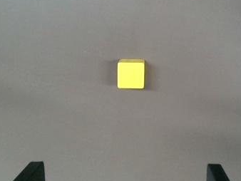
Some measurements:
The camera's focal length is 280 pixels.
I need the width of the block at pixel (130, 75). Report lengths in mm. approx. 53 millimetres
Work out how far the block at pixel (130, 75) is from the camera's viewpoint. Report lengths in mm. approx. 514 millimetres
